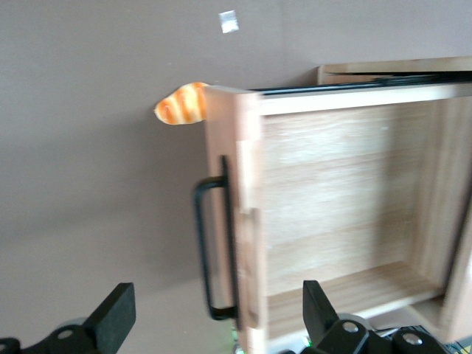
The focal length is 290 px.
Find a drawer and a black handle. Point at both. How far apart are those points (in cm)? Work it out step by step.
Drawer: pixel (349, 178), depth ≈ 37.3 cm
Black handle: pixel (214, 182), depth ≈ 26.2 cm
Gap across the image ≈ 16.8 cm
Depth gap = 37.3 - 26.2 = 11.1 cm
Distance = √(gap across the image² + depth gap²) = √(16.8² + 11.1²) = 20.1 cm
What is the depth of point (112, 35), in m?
0.426
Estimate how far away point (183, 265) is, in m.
0.588
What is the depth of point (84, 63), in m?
0.428
